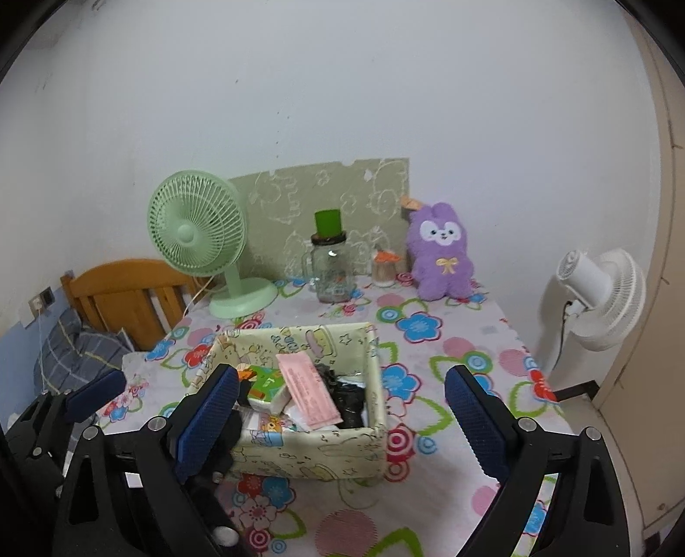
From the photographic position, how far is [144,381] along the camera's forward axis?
36.3 centimetres

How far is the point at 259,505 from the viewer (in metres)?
0.19

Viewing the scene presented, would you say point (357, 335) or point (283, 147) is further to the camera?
point (283, 147)

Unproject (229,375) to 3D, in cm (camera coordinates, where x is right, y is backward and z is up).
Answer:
(-4.7, -9.9, -4.0)

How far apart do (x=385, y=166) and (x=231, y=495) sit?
65.5cm

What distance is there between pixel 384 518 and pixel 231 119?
78.6 centimetres

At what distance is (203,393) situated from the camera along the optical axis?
0.272 ft

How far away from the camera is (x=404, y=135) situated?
539mm

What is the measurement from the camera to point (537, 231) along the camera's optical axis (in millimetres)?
590

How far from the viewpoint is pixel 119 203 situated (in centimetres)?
63.2

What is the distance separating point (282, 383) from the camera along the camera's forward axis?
0.26 m

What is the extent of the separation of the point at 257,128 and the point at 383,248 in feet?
1.42

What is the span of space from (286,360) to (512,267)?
0.66 m

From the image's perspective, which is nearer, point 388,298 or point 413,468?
point 413,468

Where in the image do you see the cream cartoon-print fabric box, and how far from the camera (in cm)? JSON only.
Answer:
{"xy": [317, 452], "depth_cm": 18.6}

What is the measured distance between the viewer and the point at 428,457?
0.23m

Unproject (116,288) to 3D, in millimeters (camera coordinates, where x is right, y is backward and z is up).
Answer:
(-844, -736, -21)

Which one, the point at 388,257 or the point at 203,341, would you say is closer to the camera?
the point at 203,341

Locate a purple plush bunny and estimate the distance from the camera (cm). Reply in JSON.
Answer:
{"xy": [441, 256], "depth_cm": 51.7}
